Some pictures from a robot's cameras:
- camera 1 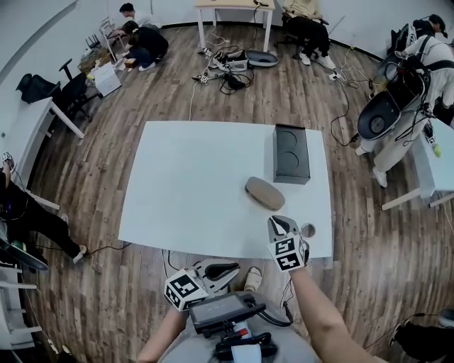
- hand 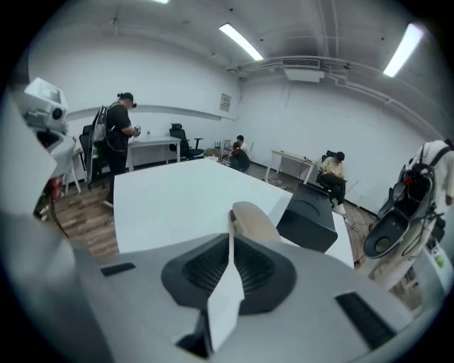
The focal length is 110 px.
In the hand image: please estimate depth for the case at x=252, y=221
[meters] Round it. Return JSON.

{"answer_m": 0.2}

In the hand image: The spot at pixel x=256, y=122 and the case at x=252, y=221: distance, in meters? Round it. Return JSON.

{"answer_m": 3.9}

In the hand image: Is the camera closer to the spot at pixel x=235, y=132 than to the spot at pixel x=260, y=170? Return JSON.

{"answer": false}

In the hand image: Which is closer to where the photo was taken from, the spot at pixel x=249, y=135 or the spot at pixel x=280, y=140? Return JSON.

{"answer": "spot at pixel x=280, y=140"}

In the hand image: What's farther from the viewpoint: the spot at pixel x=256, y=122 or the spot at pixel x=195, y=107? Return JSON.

{"answer": "spot at pixel x=256, y=122"}

